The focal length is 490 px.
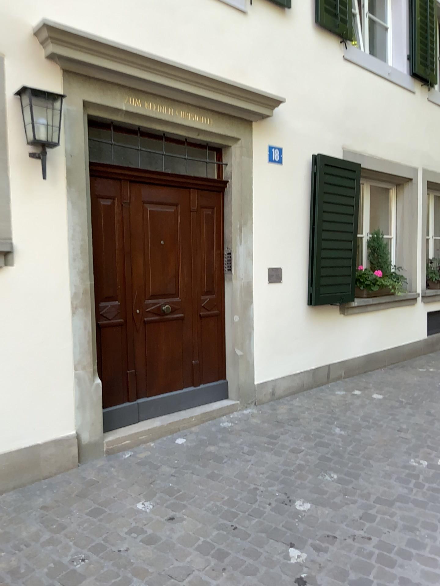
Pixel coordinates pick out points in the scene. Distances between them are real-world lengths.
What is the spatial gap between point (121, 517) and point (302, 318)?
2.87 m

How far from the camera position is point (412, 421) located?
4086mm

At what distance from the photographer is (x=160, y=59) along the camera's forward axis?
136 inches

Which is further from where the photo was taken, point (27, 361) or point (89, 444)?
point (89, 444)

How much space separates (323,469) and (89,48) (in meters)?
3.12

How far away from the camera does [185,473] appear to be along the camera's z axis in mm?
3156

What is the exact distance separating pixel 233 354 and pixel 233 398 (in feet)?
1.35

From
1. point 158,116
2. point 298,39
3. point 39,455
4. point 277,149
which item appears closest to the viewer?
point 39,455

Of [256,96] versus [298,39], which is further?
[298,39]

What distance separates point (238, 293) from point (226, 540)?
2.33 meters

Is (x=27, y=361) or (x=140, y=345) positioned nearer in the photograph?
(x=27, y=361)

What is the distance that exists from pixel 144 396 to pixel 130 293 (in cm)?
84

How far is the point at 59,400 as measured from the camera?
10.5 ft

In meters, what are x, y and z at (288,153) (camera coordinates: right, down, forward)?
(0.66, -1.34, 4.75)

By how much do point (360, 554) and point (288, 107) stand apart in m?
3.87

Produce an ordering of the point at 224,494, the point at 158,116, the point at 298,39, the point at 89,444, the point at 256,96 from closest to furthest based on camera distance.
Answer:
the point at 224,494
the point at 89,444
the point at 158,116
the point at 256,96
the point at 298,39

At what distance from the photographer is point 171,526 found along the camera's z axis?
258cm

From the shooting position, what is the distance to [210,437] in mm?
3736

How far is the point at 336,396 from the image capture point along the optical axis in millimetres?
4730

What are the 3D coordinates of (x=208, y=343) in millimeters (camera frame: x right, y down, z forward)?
(-110, 465, 4355)

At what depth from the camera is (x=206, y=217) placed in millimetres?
4273

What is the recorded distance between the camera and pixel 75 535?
2494 mm

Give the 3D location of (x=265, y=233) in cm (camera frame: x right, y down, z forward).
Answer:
(42, -54, 452)
